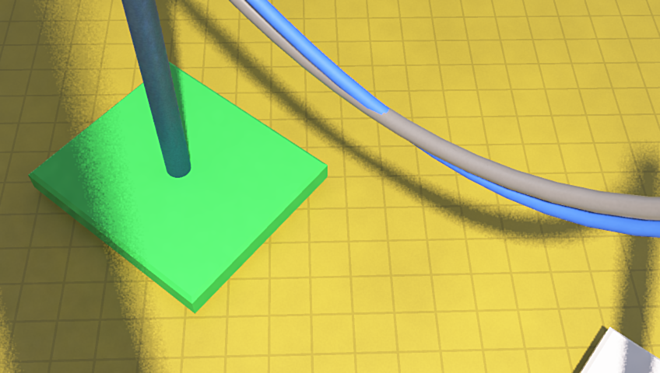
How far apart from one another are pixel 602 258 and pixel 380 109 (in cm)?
19.6

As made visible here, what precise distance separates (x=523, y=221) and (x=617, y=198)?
0.20 meters

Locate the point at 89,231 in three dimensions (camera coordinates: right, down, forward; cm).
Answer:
(-12.1, 2.2, 39.2)

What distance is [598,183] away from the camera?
0.41 m

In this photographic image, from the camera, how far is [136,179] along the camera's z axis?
0.39 m

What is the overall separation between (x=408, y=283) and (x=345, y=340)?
43 millimetres

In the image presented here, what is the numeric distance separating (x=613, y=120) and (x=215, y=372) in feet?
0.85

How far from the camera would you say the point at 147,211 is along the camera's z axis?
1.250 ft

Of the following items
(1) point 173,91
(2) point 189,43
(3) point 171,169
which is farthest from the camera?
(2) point 189,43

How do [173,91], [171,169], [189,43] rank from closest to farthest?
[173,91], [171,169], [189,43]

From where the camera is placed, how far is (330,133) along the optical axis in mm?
430

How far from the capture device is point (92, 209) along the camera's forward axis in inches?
15.01

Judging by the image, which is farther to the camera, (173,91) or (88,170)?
(88,170)

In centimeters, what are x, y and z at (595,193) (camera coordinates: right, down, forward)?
(7.1, 0.2, 21.0)

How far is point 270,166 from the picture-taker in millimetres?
398

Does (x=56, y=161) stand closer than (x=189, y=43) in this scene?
Yes

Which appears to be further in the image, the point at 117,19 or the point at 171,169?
the point at 117,19

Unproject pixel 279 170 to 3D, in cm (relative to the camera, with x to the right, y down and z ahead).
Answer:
(-2.6, -0.8, 39.7)

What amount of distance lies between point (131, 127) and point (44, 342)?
0.12 meters

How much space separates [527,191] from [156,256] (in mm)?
202

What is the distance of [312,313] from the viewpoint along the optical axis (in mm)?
369

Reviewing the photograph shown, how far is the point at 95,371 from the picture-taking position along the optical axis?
1.152ft

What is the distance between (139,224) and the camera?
377 millimetres
